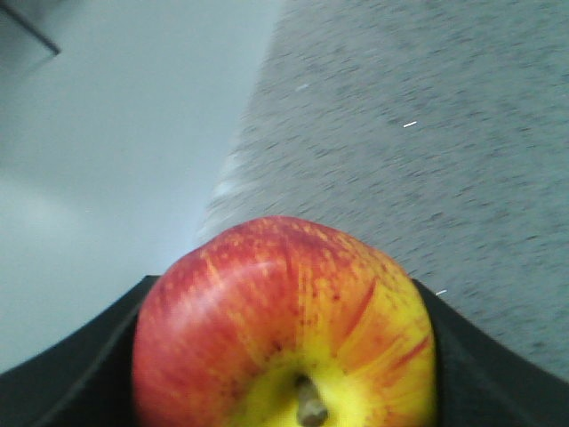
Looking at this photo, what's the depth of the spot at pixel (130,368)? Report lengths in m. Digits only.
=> 0.083
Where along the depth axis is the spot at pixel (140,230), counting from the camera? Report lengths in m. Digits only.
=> 1.231
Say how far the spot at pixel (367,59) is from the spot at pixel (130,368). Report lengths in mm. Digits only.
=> 285
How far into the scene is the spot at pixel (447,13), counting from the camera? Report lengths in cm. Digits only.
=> 32.2
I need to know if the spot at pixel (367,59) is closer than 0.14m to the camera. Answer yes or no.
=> no
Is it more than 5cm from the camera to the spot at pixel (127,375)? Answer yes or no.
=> yes
